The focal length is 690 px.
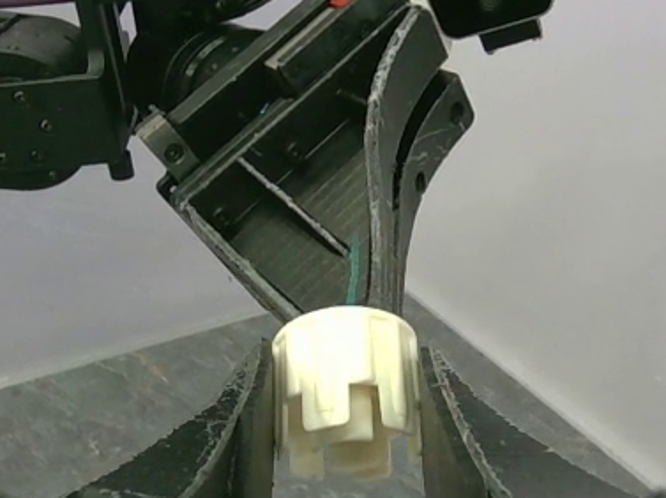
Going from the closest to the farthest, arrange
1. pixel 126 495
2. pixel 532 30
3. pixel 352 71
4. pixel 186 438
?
pixel 126 495
pixel 186 438
pixel 352 71
pixel 532 30

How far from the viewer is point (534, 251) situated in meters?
0.82

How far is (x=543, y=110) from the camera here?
77.4cm

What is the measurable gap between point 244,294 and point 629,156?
0.54m

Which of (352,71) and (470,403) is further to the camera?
(352,71)

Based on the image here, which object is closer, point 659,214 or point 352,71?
point 352,71

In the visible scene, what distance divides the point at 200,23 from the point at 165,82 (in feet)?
0.09

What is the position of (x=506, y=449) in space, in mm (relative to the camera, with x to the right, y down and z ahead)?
(22, 26, 88)

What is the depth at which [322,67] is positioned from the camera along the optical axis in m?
0.21

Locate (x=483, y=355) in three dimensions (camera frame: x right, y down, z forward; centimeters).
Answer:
(19.7, 14.0, 89.2)

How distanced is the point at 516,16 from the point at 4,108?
0.19m

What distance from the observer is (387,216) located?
0.19 m

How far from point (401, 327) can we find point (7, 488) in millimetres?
622

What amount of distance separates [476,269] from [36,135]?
711 millimetres

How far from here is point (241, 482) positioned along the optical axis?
0.262ft

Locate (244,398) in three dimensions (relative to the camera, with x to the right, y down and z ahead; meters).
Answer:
(-0.015, 0.025, 0.116)

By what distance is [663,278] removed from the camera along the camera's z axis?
68.8 centimetres

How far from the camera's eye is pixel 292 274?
19.5 cm

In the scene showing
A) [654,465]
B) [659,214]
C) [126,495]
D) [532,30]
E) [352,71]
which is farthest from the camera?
[654,465]

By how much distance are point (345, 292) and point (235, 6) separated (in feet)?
0.48

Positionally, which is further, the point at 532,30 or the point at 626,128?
the point at 626,128

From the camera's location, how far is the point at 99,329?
2.887 feet

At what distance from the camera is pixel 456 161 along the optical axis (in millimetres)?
906
